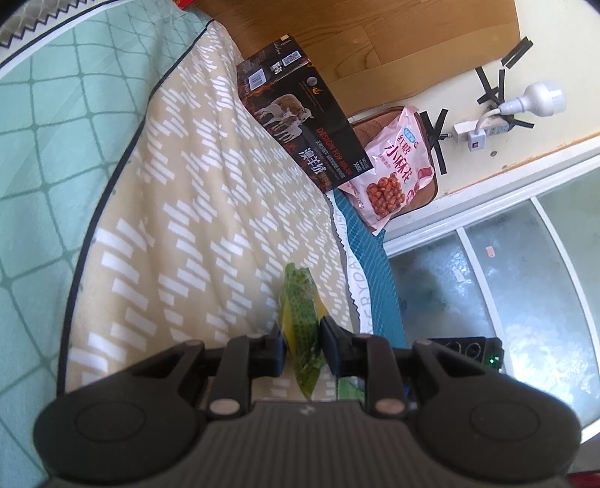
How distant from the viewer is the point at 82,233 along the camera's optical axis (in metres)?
0.07

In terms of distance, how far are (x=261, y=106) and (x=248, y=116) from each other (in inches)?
0.89

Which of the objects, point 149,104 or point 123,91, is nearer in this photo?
point 123,91

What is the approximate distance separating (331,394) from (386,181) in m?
0.44

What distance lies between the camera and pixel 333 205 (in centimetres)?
43.1

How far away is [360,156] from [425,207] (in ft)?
1.72

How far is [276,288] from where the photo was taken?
7.27 inches

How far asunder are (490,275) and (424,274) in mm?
195

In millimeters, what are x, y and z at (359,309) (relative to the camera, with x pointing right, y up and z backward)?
(62, -61, -323)

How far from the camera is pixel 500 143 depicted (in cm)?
59.6

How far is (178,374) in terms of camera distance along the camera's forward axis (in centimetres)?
7.0

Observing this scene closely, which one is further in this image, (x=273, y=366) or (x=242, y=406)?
(x=273, y=366)

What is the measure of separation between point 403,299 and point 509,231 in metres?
0.38

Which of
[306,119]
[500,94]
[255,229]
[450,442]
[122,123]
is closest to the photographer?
[450,442]

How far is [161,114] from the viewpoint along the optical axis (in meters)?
0.13

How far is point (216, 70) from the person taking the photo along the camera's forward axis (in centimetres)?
21.1

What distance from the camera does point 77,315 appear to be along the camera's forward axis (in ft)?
0.22

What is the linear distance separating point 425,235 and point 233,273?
2.422 feet

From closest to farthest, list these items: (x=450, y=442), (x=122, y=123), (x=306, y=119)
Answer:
(x=450, y=442) < (x=122, y=123) < (x=306, y=119)

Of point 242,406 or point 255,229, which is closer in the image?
point 242,406

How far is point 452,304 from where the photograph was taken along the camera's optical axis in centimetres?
67.8

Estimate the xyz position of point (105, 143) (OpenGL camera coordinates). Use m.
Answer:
(-0.079, 0.045, -0.082)

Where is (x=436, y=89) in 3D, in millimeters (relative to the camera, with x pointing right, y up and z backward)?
(270, 352, -459)
